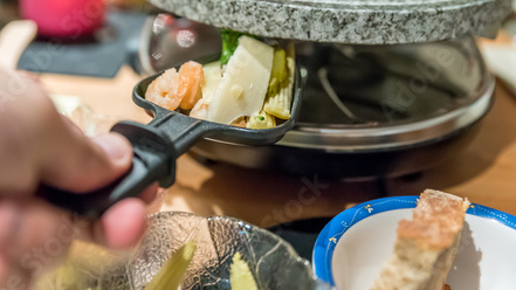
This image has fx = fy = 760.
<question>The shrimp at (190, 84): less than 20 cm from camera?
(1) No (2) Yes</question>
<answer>1</answer>
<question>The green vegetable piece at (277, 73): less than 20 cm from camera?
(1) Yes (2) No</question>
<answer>2</answer>
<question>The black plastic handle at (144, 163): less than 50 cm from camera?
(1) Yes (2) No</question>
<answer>1</answer>
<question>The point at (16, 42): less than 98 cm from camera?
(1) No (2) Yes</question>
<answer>2</answer>
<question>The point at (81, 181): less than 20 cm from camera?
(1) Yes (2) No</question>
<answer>2</answer>
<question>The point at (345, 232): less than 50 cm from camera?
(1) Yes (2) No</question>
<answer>1</answer>
